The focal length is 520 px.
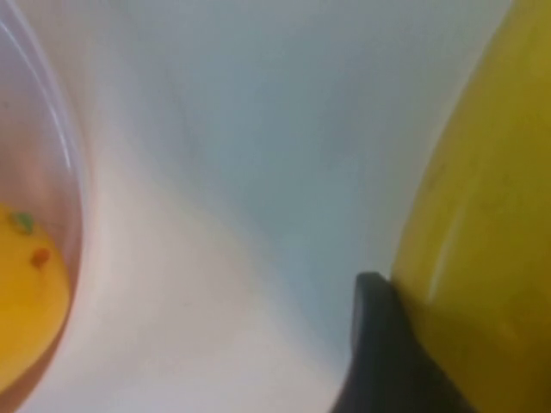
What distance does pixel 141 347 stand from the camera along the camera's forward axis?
16.9 cm

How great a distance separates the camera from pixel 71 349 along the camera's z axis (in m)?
0.172

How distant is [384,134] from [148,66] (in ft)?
0.235

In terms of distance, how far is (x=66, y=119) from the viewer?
0.156 m

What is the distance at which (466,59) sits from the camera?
14.5cm

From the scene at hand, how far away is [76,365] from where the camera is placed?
173mm

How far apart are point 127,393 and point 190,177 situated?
76 mm

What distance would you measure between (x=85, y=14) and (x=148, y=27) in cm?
1.8

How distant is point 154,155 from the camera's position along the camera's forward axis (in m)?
0.157

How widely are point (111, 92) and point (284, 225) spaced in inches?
2.56

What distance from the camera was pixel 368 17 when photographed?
0.144 metres

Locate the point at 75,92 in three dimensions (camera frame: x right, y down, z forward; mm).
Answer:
(-57, -36, 155)

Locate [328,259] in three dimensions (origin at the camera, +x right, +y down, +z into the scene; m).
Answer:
(0.019, 0.015, 0.159)

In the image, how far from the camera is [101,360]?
0.171 meters

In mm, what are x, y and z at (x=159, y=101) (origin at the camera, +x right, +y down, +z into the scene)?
(-32, -33, 154)

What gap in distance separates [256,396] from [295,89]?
9.8 centimetres

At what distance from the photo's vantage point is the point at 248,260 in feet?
0.528

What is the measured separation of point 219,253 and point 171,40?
0.065m
